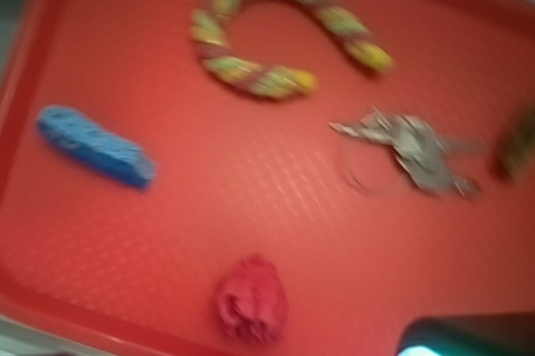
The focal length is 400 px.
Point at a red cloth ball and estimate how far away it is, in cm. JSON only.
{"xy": [252, 305], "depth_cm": 20.6}
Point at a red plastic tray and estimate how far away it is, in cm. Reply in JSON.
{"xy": [113, 267], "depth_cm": 24.7}
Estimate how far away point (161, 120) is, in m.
0.25
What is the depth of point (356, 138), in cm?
25.2
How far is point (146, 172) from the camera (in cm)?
23.7
